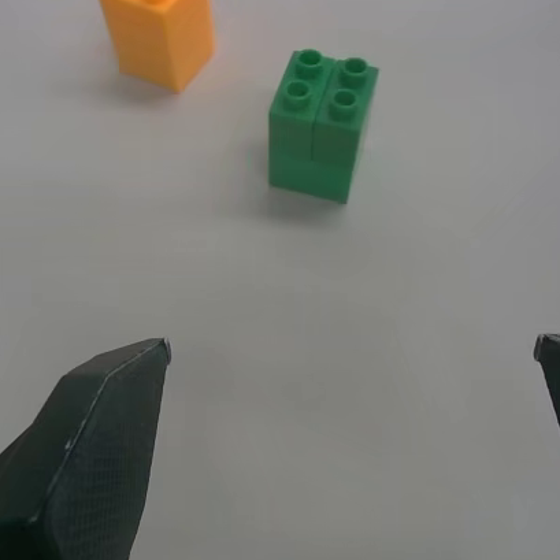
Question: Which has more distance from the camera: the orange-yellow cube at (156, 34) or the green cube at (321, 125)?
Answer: orange-yellow cube

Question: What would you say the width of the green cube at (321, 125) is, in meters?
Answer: 0.030

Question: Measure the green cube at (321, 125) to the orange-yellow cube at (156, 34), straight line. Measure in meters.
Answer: 0.083

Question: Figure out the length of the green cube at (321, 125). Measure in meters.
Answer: 0.047

